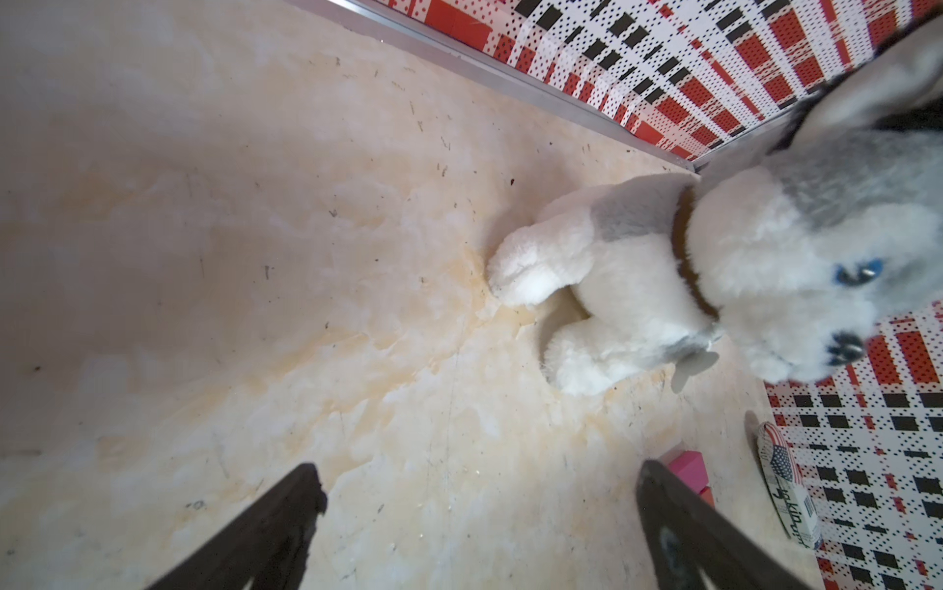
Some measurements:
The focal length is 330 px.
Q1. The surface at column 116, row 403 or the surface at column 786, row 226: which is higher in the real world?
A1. the surface at column 786, row 226

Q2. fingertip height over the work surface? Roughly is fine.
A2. 99 mm

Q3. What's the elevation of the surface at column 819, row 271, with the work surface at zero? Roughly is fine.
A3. 163 mm

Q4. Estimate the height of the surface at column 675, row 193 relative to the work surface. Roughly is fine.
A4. 114 mm

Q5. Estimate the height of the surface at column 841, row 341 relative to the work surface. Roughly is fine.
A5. 161 mm

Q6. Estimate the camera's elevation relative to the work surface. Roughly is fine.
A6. 186 mm

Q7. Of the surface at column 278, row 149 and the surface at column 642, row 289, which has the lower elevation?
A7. the surface at column 278, row 149

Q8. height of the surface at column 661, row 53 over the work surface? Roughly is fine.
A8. 68 mm

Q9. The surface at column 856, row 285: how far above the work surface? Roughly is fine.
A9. 170 mm

